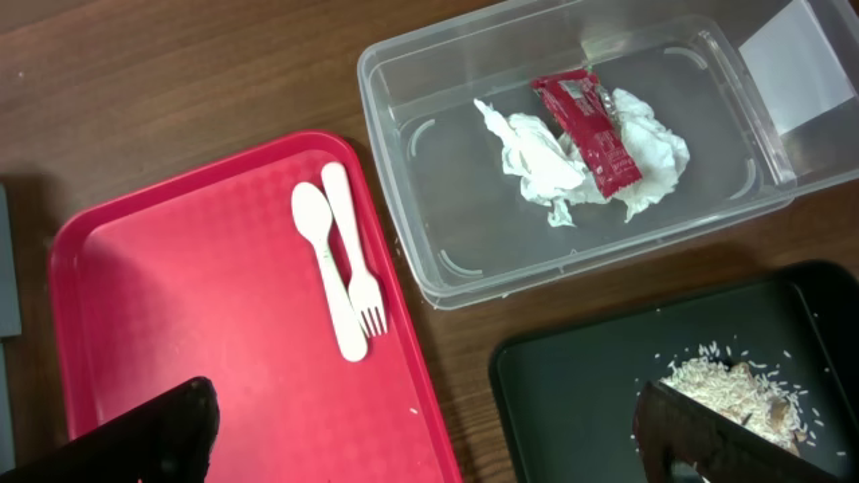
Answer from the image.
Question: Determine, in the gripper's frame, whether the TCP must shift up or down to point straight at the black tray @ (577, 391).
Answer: down

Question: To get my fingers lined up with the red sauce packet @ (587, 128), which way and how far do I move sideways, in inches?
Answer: 5 inches to the right

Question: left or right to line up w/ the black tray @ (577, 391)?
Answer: right

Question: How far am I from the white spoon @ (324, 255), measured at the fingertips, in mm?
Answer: approximately 288 millimetres

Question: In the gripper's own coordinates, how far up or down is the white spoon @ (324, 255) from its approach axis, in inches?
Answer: 4 inches down

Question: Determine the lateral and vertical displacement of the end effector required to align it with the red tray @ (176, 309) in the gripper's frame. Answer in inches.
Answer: 9 inches to the left, 6 inches down

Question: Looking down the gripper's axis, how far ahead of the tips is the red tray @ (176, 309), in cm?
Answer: approximately 25 centimetres

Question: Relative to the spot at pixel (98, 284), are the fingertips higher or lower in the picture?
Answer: lower

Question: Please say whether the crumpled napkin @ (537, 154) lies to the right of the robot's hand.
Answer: yes

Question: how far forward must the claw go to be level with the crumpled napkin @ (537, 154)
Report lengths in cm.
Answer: approximately 27 centimetres

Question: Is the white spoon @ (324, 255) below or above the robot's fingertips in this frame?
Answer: above

